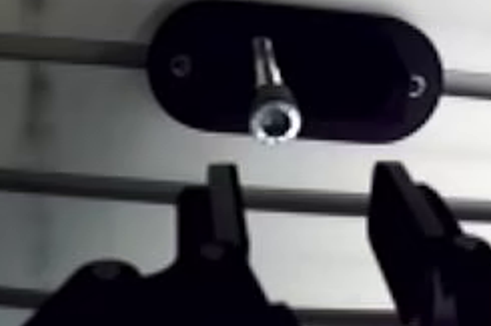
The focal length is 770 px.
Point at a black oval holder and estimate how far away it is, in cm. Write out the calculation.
Pixel: (361, 69)
Opposite edges: (147, 60), (441, 83)
Span in pixels = sqrt((441 - 147)^2 + (83 - 60)^2) = 295 px
True span: about 10.4 cm
Depth = focal length * true span / span in pixels = 770 * 10.4 / 295 = 27.1 cm
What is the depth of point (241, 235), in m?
0.147
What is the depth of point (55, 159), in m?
0.278
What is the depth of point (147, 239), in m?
0.287
